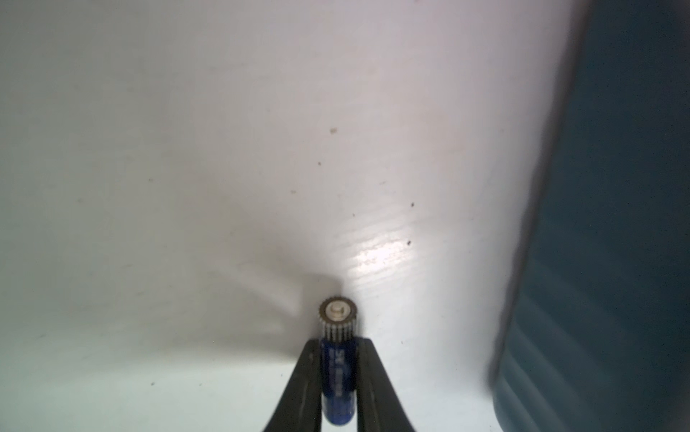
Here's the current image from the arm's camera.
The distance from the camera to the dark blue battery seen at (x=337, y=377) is 9 cm.
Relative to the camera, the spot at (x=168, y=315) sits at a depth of 7 cm.
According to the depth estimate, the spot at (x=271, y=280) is 8 cm from the camera.
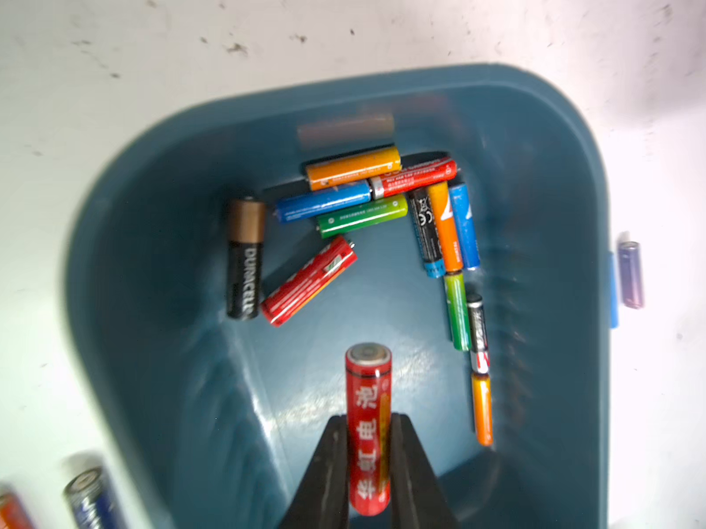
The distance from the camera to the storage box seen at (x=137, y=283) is 9 cm.
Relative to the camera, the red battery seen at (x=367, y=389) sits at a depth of 8 cm.
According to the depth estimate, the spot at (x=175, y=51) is 12 cm from the camera.
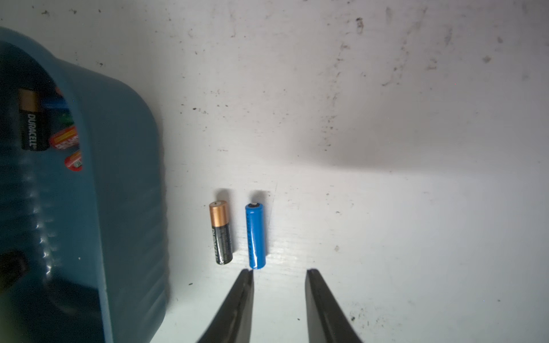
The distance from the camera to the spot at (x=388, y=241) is 15 cm.
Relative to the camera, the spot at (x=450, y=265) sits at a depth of 14 cm.
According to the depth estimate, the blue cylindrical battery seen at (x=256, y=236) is 15 cm from the camera.
